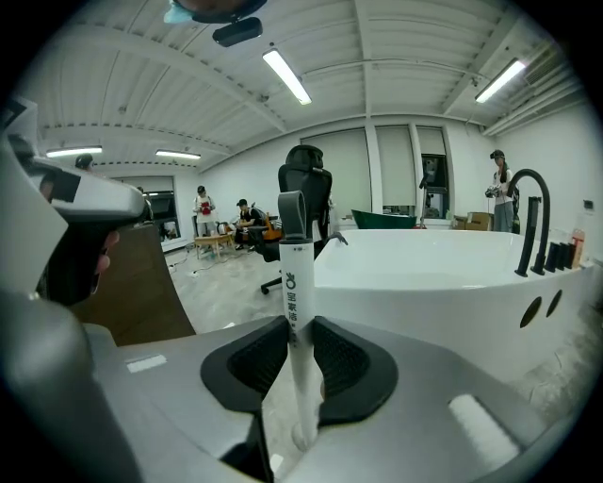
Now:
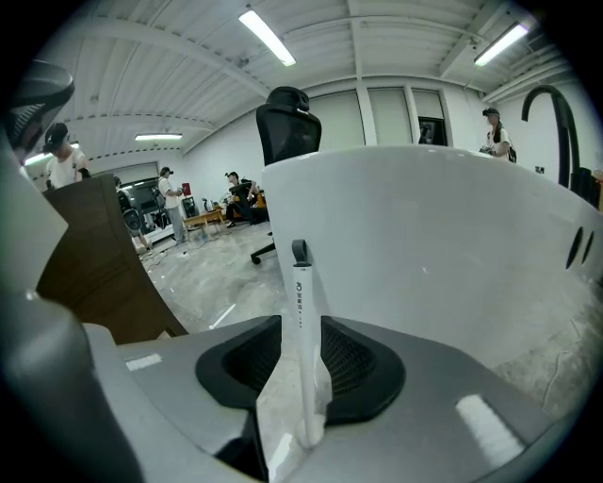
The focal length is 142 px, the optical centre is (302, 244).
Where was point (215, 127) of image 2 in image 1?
[232, 152]
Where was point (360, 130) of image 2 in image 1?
[366, 167]
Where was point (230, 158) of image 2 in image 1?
[243, 182]
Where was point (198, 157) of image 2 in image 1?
[213, 177]
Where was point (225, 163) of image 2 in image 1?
[239, 187]
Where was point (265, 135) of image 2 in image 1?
[284, 190]
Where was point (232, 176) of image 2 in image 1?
[243, 205]
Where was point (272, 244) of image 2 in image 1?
[280, 277]
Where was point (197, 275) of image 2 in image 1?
[209, 299]
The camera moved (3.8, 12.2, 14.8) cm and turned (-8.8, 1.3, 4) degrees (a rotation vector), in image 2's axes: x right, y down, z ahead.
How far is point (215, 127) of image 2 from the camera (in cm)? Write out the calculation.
Same point in image 1: (232, 152)
Lens distortion: too large to triangulate
Depth by eye ~ 278.5 cm
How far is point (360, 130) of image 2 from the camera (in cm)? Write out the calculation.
Same point in image 1: (366, 167)
Lens distortion: too large to triangulate
Depth by eye ~ 228.1 cm
